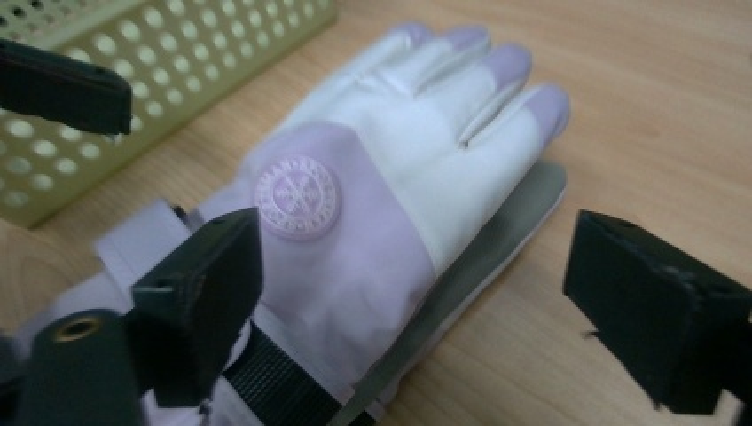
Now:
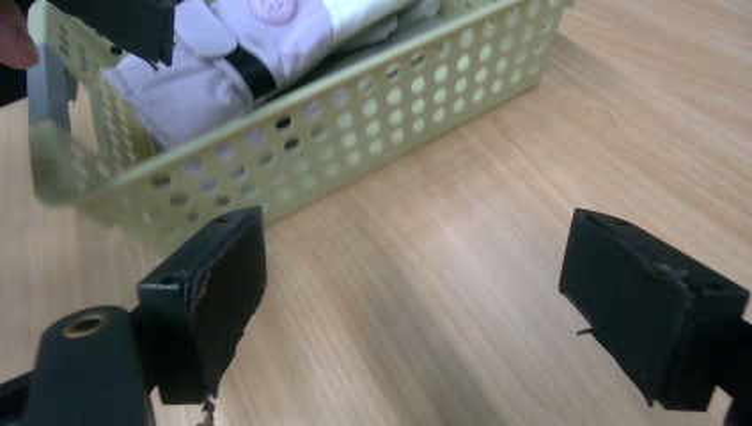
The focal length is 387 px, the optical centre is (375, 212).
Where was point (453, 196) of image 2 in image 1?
[269, 114]
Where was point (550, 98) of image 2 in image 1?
[346, 28]
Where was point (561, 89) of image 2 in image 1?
[354, 20]
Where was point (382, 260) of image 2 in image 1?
[211, 174]
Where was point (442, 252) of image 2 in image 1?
hidden
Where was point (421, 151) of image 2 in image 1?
[241, 89]
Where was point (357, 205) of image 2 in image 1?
[187, 140]
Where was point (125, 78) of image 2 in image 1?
out of view
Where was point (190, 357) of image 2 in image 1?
on the gripper
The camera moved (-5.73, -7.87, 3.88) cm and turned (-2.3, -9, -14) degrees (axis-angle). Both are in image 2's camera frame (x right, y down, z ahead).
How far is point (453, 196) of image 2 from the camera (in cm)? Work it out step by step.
Same point in image 1: (269, 114)
Lens distortion: small
Without the rotation = (269, 114) rotated by (2.3, 9, 14) degrees = (359, 85)
Parallax in y = 85 − 196 = -111 px
Pixels from centre = 85 − 212 = -127 px
Depth = (focal length × move down − pixels from centre × move ahead) / parallax = (387 × (-7.87) − (-127) × 3.88) / (-111) = (-3045.69 − (-492.76)) / (-111) = -2552.93 / (-111) = 23.0 cm
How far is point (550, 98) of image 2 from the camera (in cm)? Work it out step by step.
Same point in image 1: (346, 28)
Lens distortion: small
Without the rotation = (346, 28) rotated by (2.3, 9, 14) degrees = (455, 13)
Parallax in x = 455 − 550 = -95 px
Pixels from centre = 455 − 375 = 80 px
Depth = (focal length × move right − pixels from centre × move ahead) / parallax = (387 × (-5.73) − 80 × 3.88) / (-95) = (-2217.51 − 310.4) / (-95) = -2527.91 / (-95) = 26.6 cm
